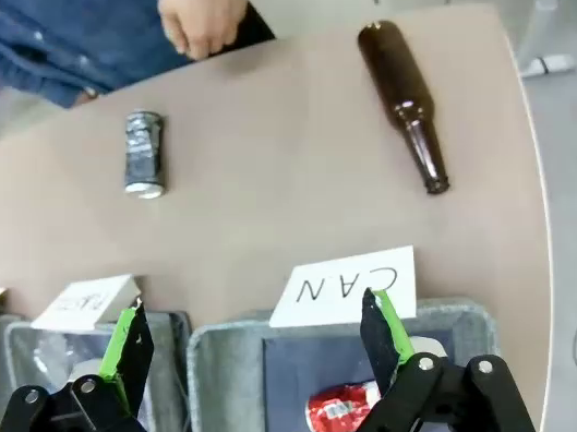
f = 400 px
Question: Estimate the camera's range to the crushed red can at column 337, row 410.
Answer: 354 mm

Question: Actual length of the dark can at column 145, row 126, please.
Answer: 116 mm

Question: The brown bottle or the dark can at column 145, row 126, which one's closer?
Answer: The brown bottle

